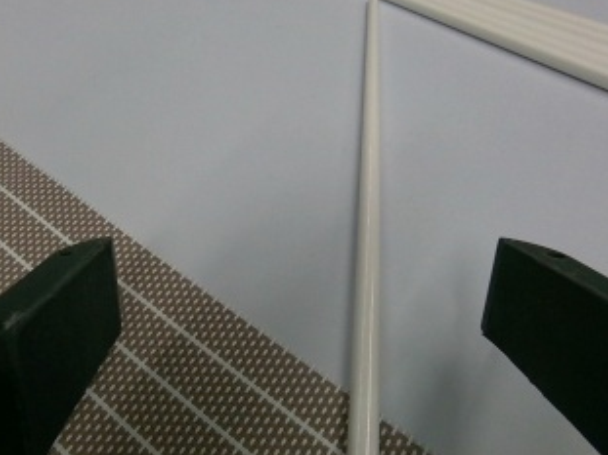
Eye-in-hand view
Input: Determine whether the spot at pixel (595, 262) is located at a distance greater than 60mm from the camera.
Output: yes
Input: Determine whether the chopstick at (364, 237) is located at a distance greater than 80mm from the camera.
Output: yes
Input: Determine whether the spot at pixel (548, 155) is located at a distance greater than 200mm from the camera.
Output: no
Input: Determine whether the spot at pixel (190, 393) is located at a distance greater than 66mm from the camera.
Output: yes
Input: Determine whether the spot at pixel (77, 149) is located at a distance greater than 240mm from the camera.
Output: no
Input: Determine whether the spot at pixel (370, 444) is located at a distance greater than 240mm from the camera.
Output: no
